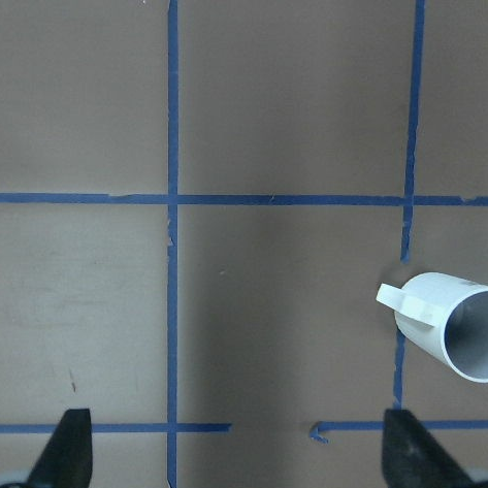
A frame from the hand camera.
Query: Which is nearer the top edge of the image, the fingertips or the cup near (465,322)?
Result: the cup near (465,322)
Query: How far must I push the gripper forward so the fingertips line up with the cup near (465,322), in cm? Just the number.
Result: 32.4
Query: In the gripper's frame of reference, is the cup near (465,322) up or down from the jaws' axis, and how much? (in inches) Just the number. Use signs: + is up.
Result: -2.1
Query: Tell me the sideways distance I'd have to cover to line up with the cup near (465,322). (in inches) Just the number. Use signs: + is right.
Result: 10.4
